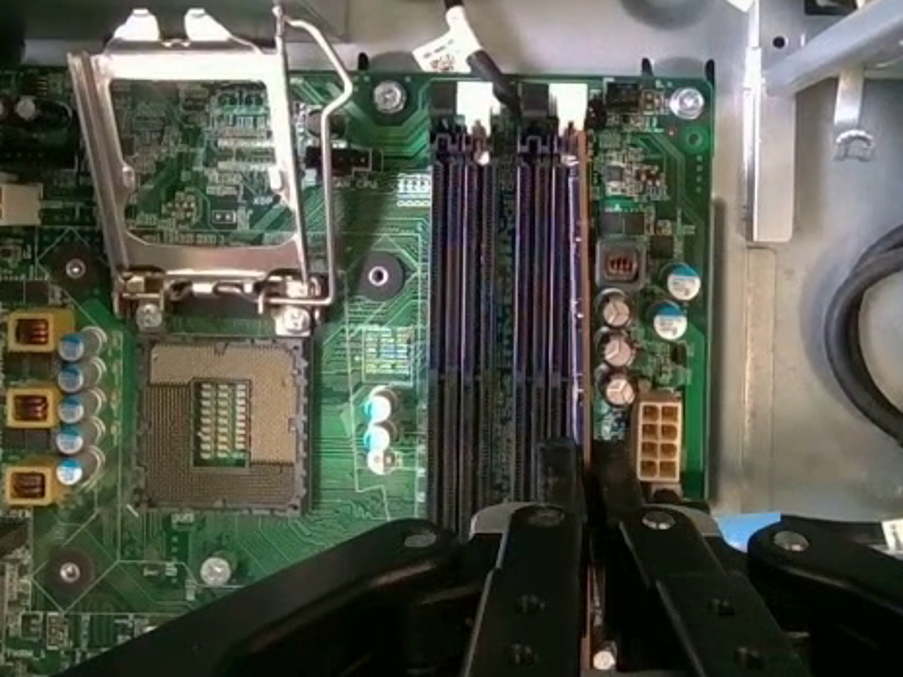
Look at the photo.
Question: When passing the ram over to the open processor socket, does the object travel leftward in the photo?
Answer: yes

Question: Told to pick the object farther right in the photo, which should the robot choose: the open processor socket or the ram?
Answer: the ram

